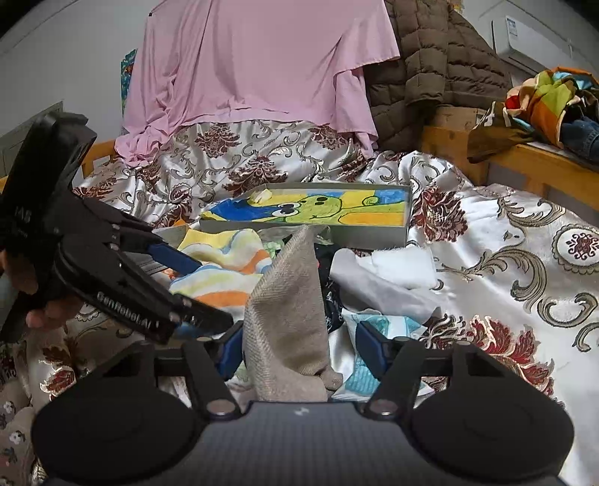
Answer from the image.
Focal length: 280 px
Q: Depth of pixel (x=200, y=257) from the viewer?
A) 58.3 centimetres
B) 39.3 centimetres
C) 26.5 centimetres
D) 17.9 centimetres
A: C
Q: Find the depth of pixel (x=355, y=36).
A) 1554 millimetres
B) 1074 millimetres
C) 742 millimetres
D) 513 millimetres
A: C
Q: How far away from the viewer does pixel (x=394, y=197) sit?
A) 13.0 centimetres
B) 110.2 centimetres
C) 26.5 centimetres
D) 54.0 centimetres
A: D
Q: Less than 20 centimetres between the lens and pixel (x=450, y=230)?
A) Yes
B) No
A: B
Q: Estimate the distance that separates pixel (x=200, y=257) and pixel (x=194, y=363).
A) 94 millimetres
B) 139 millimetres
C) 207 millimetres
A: C
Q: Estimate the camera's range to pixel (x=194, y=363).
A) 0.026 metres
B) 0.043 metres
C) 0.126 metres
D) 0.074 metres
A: D
